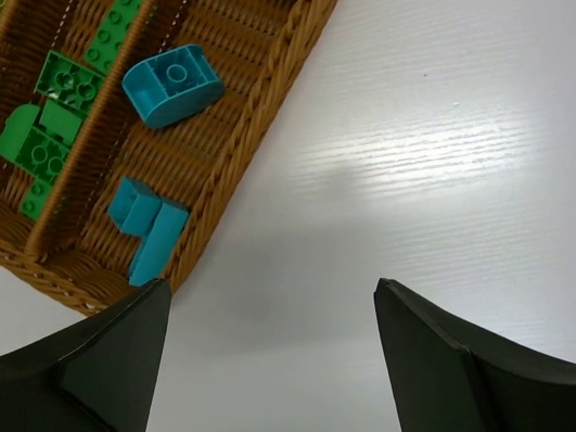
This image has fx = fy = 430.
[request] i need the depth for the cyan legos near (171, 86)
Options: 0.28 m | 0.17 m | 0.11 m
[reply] 0.28 m
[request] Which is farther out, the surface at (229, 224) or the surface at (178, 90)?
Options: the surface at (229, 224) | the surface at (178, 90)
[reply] the surface at (229, 224)
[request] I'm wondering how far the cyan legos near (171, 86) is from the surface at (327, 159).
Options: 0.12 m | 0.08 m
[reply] 0.12 m
